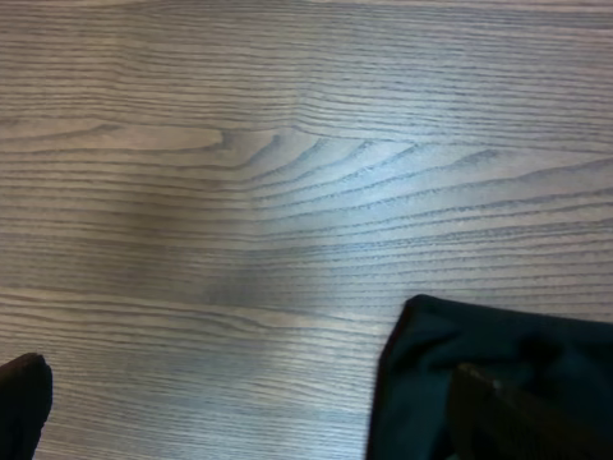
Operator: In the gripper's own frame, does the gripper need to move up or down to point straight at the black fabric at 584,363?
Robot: Down
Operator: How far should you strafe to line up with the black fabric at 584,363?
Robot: Right 228 millimetres
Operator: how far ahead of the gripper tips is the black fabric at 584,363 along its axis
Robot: 142 millimetres
